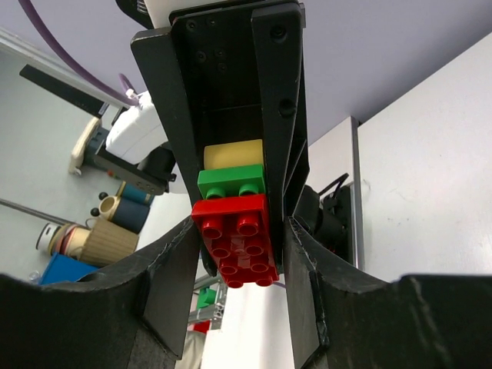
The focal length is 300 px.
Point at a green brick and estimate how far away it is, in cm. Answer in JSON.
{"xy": [226, 182], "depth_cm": 14.3}
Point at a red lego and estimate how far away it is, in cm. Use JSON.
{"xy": [233, 223], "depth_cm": 13.5}
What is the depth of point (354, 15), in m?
0.543
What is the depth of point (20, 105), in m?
2.375
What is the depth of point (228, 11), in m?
0.133
